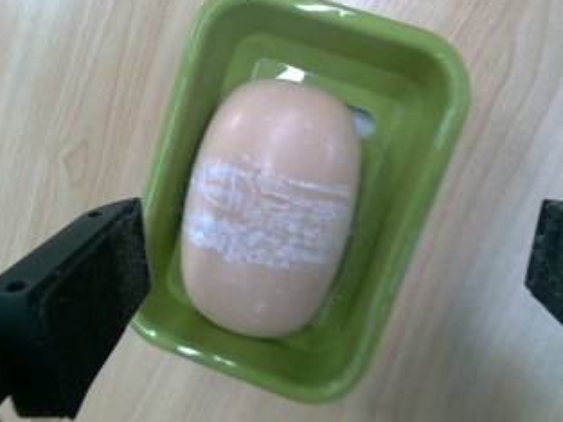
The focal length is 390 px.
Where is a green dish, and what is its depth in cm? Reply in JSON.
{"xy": [274, 33], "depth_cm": 13.0}
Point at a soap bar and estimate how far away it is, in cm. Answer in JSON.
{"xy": [268, 211], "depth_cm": 12.1}
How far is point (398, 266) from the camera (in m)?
0.126
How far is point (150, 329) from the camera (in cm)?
13.3
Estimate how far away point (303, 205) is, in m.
0.121
